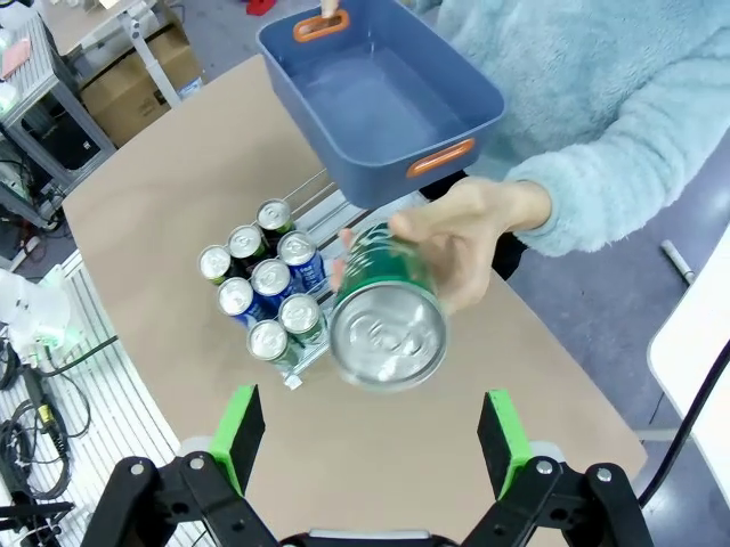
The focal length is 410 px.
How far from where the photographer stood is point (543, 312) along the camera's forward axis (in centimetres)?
156.8

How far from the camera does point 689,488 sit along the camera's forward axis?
1261mm

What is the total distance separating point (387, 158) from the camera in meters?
0.466

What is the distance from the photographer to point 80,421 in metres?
0.747

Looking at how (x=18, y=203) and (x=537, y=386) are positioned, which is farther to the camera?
(x=18, y=203)

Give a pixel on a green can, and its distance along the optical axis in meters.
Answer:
[384, 312], 0.214 meters

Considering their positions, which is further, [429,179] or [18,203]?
[18,203]

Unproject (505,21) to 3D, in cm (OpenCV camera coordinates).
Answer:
(18.9, -35.0, 44.7)

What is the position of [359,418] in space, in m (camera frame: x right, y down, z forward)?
(-0.006, 0.209, 0.615)

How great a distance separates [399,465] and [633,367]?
141.5 cm

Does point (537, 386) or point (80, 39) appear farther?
point (80, 39)

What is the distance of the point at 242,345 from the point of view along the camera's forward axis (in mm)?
658

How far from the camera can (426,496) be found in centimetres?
57.3

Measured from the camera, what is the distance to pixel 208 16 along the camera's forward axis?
2.170m

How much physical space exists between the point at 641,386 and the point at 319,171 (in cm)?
159.3

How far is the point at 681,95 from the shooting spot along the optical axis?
1.088 ft

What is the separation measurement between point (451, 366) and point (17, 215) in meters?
2.461

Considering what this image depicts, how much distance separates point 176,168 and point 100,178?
0.681 feet
